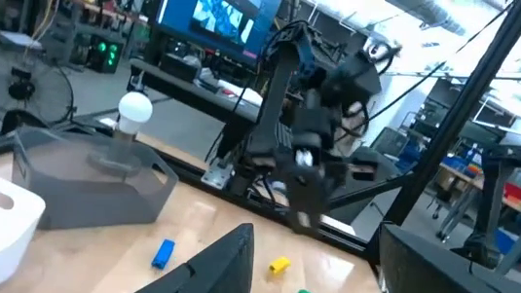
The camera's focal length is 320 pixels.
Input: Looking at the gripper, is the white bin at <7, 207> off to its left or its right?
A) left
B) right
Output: A
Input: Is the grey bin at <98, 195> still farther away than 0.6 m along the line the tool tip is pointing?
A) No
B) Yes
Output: A
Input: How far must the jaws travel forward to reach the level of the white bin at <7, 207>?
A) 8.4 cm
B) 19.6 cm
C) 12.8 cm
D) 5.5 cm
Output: B
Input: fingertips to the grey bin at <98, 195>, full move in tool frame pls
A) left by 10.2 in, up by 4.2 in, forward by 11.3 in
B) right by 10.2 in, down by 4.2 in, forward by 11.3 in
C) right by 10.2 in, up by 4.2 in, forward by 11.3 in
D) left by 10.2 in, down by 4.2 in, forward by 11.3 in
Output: D
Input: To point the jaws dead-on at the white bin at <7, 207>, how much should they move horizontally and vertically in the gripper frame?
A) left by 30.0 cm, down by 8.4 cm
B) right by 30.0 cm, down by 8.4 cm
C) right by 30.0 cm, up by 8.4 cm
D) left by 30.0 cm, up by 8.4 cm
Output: A
